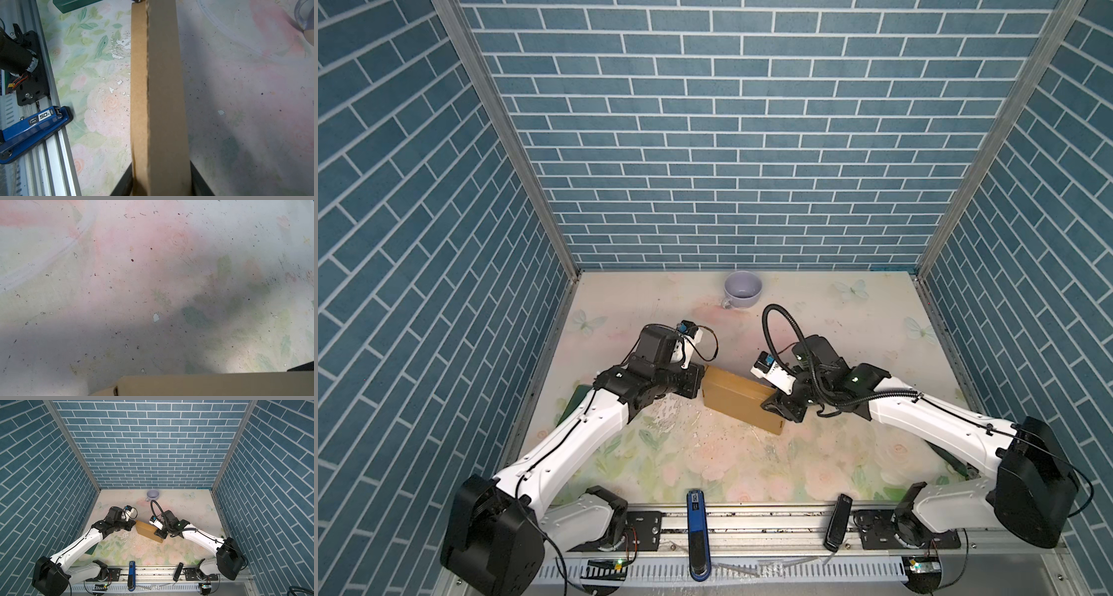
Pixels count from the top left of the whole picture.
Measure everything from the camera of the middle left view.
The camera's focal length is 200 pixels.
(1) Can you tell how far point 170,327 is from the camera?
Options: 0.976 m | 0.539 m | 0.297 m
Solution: 0.297 m
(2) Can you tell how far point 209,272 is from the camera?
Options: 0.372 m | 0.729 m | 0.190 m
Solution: 0.372 m
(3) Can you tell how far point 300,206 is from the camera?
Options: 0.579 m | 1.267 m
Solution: 0.579 m
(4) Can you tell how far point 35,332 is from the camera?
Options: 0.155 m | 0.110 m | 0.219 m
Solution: 0.219 m
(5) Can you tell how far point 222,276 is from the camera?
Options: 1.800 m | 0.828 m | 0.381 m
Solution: 0.381 m
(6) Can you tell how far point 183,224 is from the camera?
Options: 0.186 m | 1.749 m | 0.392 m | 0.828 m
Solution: 0.392 m
